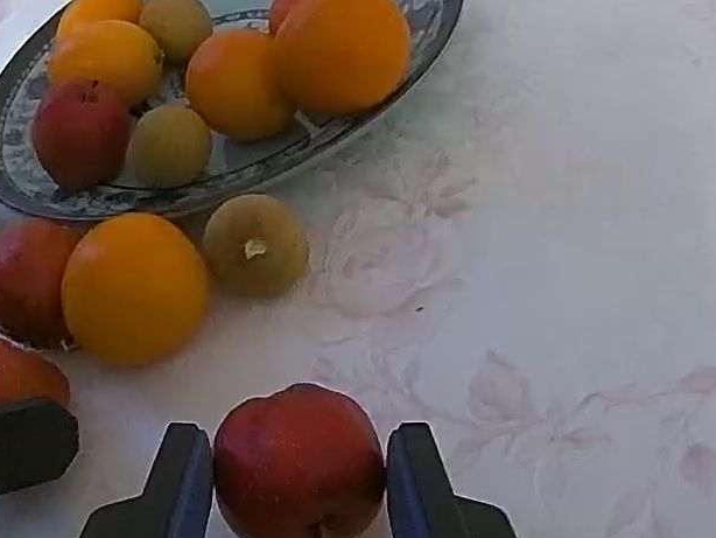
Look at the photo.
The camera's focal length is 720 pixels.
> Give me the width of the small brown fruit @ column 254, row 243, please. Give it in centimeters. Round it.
2
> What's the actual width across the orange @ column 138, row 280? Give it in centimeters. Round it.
4
